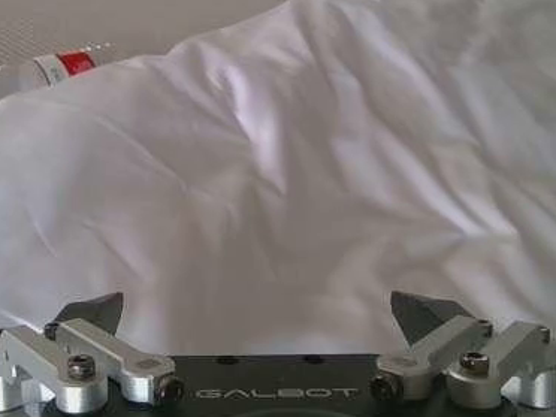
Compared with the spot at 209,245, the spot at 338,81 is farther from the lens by 20.8 centimetres.
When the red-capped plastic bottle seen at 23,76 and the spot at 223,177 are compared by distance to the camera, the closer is the spot at 223,177.
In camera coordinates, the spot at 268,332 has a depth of 26.3 centimetres.
